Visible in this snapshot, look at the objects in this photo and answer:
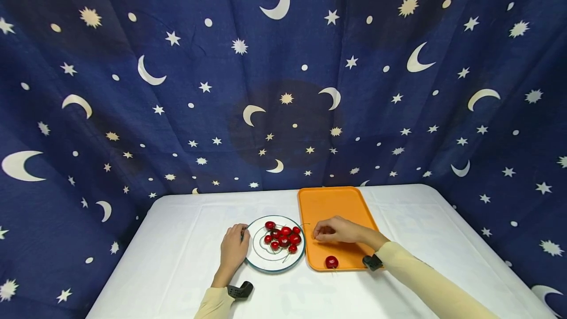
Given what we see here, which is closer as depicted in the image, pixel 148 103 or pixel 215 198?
pixel 148 103

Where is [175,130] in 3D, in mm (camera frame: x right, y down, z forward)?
(-273, -86, 569)

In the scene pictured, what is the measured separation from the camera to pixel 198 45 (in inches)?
16.54

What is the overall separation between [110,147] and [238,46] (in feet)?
1.61

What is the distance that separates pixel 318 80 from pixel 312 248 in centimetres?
48.4

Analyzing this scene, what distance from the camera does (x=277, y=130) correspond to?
1.958 ft

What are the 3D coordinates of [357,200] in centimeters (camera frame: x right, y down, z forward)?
(27.6, 15.4, 69.4)

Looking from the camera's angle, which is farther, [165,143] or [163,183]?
[163,183]

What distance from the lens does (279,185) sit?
75.4 centimetres

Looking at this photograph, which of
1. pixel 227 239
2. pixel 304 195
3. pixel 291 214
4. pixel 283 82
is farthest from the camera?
pixel 304 195

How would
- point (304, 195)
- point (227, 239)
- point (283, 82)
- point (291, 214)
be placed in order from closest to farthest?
point (283, 82)
point (227, 239)
point (291, 214)
point (304, 195)

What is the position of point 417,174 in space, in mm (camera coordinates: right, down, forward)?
(502, 59, 730)

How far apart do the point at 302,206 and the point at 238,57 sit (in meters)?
0.51

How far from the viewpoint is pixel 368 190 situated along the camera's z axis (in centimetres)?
74.0

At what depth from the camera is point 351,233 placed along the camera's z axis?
49.4 centimetres

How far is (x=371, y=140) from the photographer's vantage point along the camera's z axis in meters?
0.62

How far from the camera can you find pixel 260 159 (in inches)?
25.78

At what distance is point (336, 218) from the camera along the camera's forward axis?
0.55 metres

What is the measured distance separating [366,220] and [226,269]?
0.42 metres

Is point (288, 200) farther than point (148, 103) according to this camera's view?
Yes

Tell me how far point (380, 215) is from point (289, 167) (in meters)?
0.33

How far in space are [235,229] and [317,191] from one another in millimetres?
312

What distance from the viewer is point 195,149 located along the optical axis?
61.2 cm
